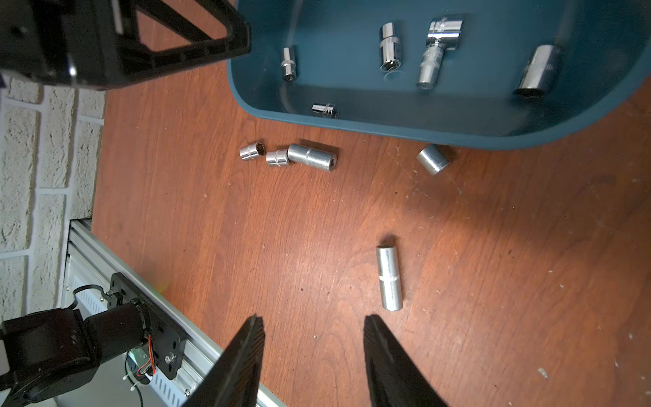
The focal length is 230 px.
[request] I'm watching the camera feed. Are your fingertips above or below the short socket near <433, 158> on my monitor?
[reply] Below.
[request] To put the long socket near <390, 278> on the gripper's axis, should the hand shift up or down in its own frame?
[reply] Down.
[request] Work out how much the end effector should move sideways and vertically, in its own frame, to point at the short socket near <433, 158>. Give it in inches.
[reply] Right: 3.3 inches / up: 1.5 inches.
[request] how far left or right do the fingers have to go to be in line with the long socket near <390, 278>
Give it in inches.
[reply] Right: 2.3 inches.
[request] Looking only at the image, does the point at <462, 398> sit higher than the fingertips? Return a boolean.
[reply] False.
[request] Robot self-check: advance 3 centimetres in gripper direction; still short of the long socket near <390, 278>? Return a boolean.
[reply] True
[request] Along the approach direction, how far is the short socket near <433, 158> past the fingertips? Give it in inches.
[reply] Approx. 4.1 inches.
